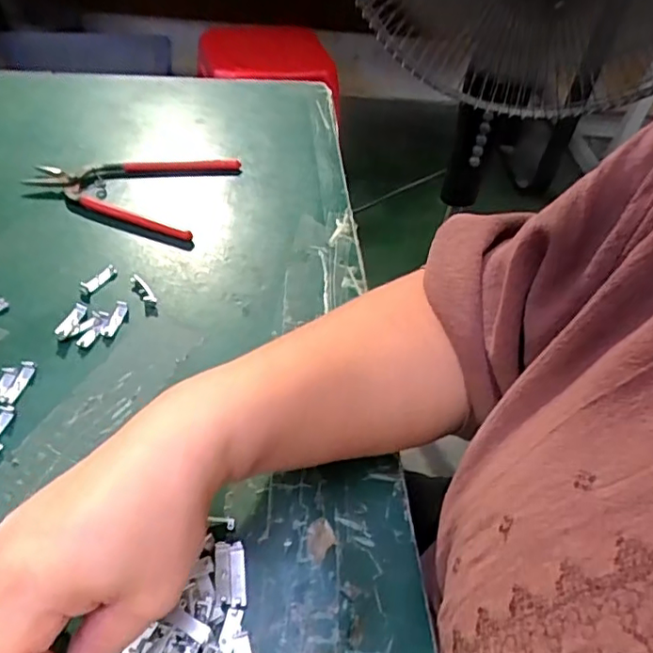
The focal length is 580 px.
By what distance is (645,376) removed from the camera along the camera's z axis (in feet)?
0.610

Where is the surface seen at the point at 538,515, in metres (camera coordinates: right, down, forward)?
(0.071, 0.063, 0.192)

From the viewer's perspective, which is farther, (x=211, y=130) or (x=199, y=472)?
(x=211, y=130)

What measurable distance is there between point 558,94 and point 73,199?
0.615 meters

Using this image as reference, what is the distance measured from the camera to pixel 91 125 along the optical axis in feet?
1.750

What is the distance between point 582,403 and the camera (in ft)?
0.652

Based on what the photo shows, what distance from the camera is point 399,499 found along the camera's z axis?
307mm

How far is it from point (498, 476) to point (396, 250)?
1.515 metres

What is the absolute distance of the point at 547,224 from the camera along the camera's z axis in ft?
0.782

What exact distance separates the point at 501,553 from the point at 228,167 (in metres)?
0.399

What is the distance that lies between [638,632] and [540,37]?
1.909ft

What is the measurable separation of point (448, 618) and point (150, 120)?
0.499 metres

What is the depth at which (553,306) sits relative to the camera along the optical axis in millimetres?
245

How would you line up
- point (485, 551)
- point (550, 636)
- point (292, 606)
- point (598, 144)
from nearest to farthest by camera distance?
point (550, 636), point (485, 551), point (292, 606), point (598, 144)

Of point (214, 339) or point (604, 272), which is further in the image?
point (214, 339)

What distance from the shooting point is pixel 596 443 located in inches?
7.46

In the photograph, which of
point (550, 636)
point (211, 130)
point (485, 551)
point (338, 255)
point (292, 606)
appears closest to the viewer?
point (550, 636)

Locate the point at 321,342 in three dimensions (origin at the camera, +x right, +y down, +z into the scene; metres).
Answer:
(-0.003, 0.008, 0.285)

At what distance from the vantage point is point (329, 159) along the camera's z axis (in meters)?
0.528

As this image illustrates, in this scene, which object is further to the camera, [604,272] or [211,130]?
[211,130]

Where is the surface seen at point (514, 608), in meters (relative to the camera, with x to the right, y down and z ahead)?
(0.061, 0.091, 0.186)

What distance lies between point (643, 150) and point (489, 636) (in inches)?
7.41

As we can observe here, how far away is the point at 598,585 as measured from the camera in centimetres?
16.8
